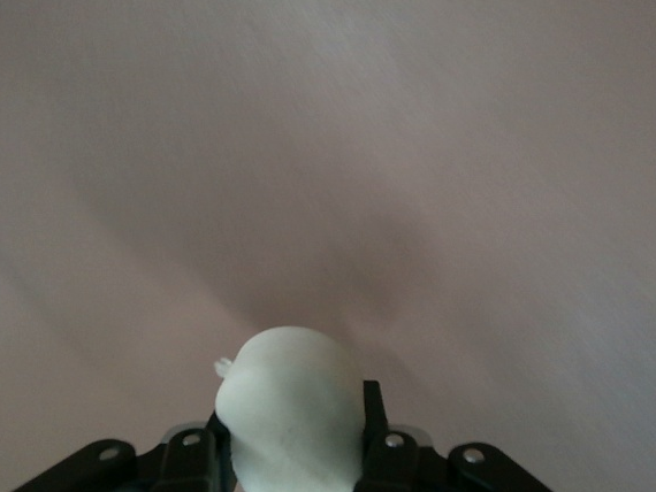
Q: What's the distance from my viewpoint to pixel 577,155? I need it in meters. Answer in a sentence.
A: Measured from the camera, pixel 577,155 is 0.158 m away.
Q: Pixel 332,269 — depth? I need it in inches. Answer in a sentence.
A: From where the picture was taken, pixel 332,269 is about 7.3 in away.
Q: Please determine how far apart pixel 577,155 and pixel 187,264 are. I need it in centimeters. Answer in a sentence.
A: As the crow flies, pixel 577,155 to pixel 187,264 is 16.4 cm.
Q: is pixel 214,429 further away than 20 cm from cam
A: no
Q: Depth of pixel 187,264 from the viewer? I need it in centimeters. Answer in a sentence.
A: The range from the camera to pixel 187,264 is 20.2 cm.
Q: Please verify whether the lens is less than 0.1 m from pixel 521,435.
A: no
